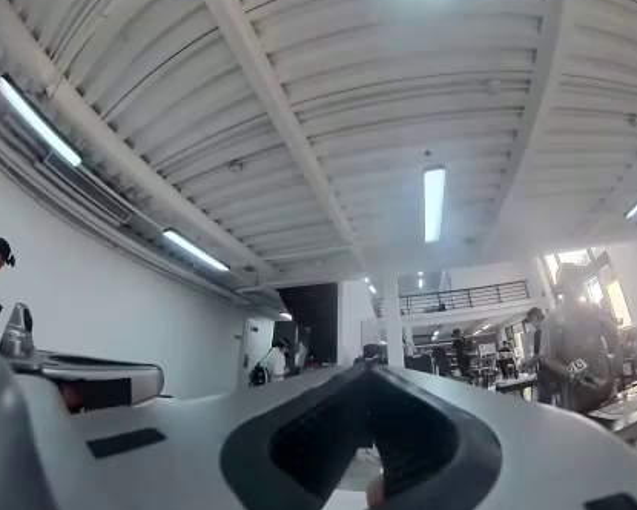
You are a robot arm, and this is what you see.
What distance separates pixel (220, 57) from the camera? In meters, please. Roughly 1.280 m.
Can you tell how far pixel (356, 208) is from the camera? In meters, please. 2.596 m, roughly.
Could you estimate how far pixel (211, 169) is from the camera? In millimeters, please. 2227 mm.
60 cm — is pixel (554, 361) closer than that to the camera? No.
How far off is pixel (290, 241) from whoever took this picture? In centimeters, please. Looks like 337.2 cm.
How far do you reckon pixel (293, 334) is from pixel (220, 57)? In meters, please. ~3.802 m
